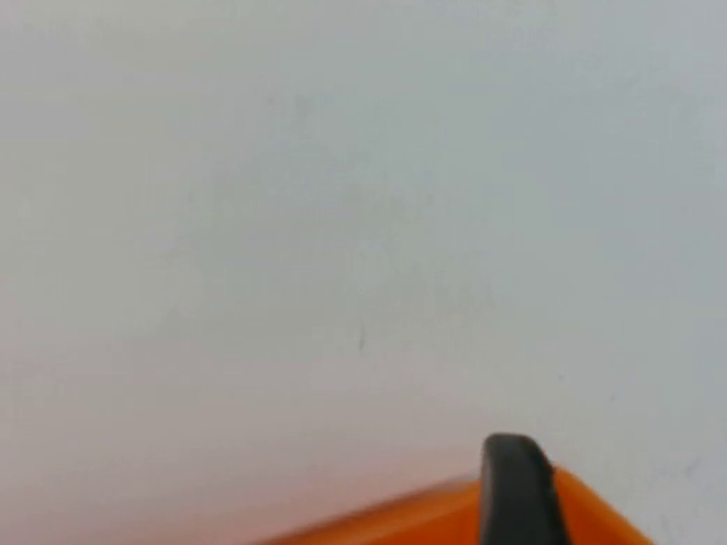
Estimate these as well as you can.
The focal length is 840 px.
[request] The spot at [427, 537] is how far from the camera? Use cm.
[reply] 25.7 centimeters
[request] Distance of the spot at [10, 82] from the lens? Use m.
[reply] 0.163 meters
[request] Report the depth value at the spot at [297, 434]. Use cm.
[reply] 23.4 centimeters
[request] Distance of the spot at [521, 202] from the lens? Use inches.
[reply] 9.5 inches
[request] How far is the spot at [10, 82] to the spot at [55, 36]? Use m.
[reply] 0.013 meters
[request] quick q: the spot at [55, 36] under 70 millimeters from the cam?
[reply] no
